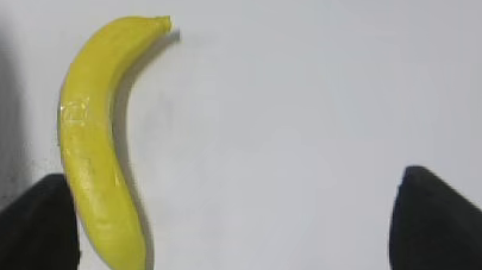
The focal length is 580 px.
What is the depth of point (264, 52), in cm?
40.7
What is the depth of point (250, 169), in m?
0.372
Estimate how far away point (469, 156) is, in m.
0.378
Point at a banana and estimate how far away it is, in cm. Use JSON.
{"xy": [107, 214], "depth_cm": 32.9}
